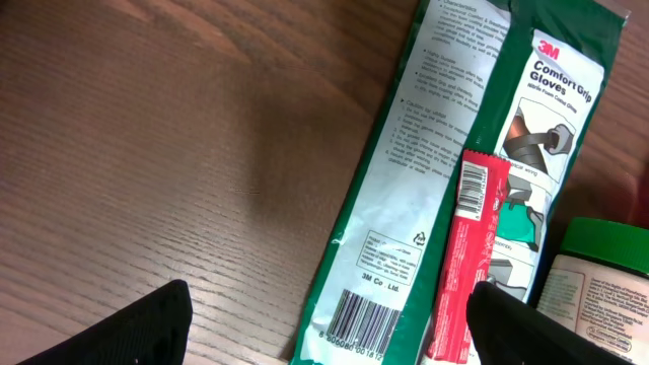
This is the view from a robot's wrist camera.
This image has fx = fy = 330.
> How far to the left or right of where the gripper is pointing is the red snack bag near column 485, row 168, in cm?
right: 9.5
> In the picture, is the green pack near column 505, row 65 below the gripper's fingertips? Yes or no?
No
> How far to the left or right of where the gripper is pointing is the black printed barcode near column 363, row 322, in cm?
right: 2.2
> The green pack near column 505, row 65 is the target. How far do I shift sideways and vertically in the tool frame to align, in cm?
right: 11.0; up: 4.9
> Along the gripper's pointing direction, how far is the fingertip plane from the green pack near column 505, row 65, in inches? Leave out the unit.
5.6
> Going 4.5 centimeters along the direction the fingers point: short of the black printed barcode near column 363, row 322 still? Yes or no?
Yes
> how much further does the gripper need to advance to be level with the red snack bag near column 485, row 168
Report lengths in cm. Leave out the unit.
11.0
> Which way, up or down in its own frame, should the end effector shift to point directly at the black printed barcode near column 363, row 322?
down
